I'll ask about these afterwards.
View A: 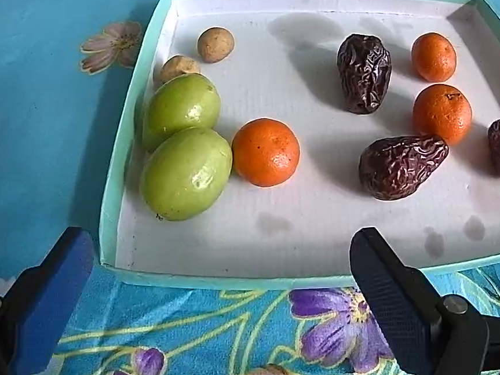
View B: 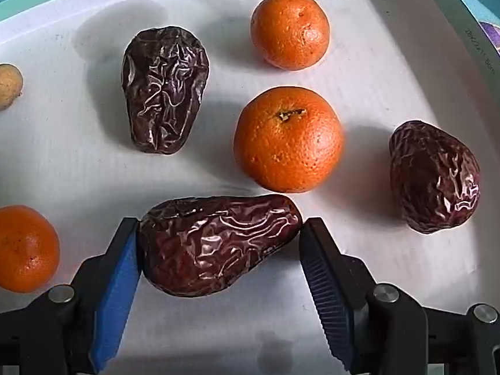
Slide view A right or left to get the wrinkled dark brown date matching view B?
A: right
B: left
B

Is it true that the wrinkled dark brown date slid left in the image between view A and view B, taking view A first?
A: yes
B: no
A

